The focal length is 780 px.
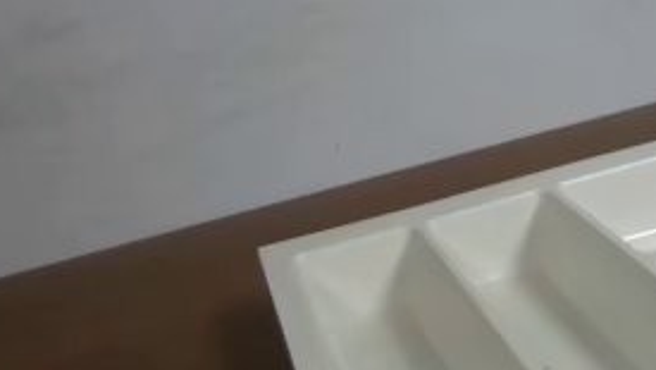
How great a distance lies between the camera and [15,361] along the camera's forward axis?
0.49 meters

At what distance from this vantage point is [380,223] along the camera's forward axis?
0.45m

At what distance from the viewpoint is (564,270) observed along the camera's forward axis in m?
0.44

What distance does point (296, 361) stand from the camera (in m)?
0.34

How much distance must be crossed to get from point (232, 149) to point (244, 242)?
0.08 meters

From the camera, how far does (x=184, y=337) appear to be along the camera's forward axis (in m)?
0.48

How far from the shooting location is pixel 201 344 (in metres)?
0.46

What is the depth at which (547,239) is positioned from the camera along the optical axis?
1.475ft

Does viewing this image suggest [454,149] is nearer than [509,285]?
No

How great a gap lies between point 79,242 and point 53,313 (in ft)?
0.30

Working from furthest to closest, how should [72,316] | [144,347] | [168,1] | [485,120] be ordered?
[485,120] > [168,1] > [72,316] > [144,347]

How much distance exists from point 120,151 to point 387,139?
212mm

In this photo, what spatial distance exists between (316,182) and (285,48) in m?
0.11

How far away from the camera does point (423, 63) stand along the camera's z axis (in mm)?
630

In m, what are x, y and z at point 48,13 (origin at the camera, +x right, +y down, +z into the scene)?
(-0.193, -0.118, 0.558)

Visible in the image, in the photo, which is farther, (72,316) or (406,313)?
(72,316)

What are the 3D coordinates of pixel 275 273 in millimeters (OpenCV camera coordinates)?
(-29, 49, 425)

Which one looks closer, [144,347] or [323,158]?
[144,347]

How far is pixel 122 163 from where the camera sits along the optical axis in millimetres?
603

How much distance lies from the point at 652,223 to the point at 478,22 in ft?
0.76

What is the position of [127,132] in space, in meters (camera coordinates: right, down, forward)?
(-0.151, -0.038, 0.596)

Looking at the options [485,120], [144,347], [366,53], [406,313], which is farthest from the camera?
[485,120]

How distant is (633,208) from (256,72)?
29.3 cm
